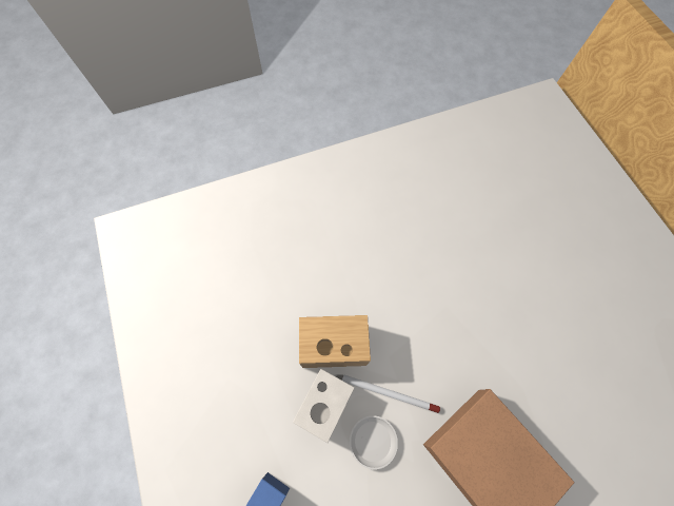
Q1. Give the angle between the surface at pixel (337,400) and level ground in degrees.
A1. 0

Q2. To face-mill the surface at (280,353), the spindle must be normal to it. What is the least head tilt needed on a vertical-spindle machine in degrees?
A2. 0

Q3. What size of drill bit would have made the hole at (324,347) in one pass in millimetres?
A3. 19

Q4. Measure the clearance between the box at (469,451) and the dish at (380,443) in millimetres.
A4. 30

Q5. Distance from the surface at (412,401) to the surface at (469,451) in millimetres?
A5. 77

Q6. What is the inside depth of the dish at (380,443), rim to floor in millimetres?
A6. 7

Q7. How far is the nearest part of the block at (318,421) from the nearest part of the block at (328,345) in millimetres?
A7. 5

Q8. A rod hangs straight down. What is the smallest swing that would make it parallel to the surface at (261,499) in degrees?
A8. 90

